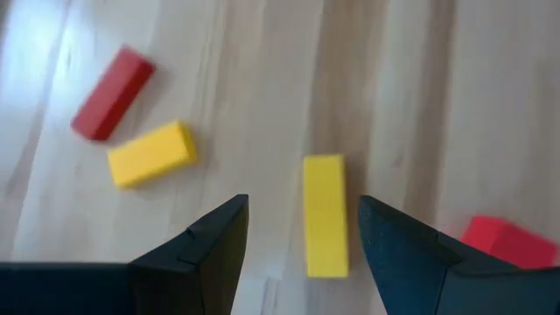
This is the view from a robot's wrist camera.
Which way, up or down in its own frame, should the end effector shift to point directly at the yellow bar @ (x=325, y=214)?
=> down
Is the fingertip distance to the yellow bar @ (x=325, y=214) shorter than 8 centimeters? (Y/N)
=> Y
